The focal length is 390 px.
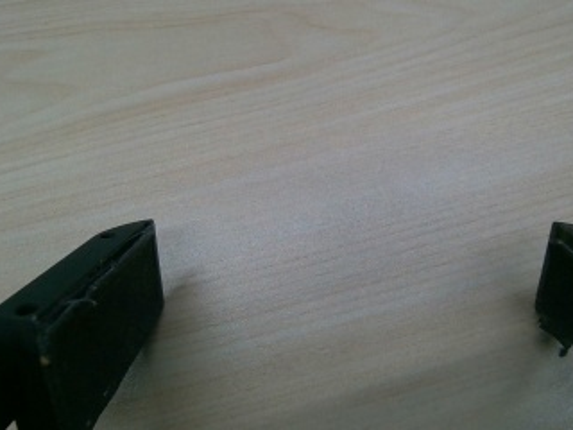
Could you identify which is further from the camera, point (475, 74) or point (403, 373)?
point (475, 74)

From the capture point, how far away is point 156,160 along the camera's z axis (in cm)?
12.0

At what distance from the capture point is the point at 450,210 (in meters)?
0.10

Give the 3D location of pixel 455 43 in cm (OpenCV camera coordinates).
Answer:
(6.0, -6.1, 13.3)

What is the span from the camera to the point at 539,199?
104 millimetres

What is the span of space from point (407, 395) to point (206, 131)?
0.09 meters

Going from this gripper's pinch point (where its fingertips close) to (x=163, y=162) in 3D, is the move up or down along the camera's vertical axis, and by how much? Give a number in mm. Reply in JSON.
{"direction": "up", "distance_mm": 22}

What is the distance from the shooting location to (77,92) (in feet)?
0.44

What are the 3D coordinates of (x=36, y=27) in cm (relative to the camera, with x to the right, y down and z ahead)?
(-9.4, -7.1, 15.2)

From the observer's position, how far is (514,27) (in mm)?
135

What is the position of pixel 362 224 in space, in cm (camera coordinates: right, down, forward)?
(2.1, 0.3, 10.6)

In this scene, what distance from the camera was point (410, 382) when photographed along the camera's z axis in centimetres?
8.8

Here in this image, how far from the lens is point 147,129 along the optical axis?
0.413 ft

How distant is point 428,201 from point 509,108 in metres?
0.04

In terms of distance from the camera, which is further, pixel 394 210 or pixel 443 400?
pixel 394 210

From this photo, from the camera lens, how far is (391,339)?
92 mm

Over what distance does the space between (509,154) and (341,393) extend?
0.273ft

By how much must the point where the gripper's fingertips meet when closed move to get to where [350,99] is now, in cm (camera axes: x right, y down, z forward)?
(0.3, -4.4, 1.3)

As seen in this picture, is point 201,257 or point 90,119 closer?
point 201,257

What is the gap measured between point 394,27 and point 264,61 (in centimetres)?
5.0

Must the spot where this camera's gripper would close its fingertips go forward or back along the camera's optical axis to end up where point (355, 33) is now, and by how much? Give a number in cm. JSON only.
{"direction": "forward", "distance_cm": 2.7}

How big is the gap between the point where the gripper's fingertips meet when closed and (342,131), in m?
0.03

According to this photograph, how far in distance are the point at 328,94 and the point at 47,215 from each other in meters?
0.09

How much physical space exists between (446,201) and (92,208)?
101mm

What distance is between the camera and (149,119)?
0.13 meters

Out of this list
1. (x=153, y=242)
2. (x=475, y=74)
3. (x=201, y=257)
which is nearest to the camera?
(x=153, y=242)

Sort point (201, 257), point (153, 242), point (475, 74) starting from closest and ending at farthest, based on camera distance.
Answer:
point (153, 242), point (201, 257), point (475, 74)
